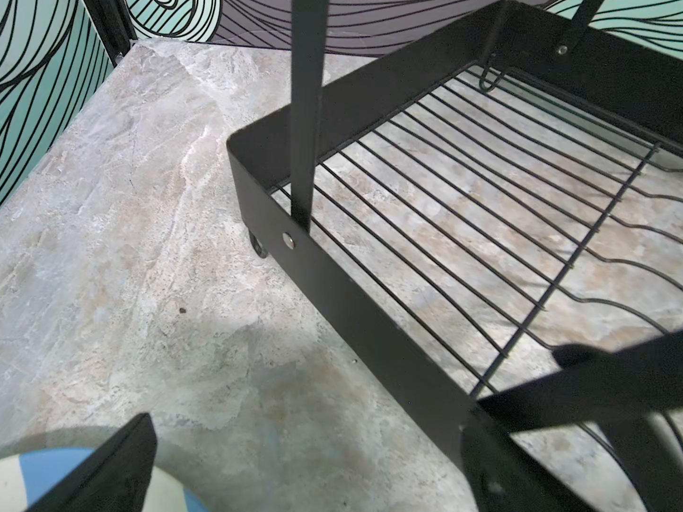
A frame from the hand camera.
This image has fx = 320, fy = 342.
[request] Are the gripper and the dish rack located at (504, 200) aligned to within 5 centimetres?
[reply] No.
[request] Where along the depth axis is the dish rack, counting from the camera? Roughly is fine. Don't use digits.
[reply] Twenty-two centimetres.
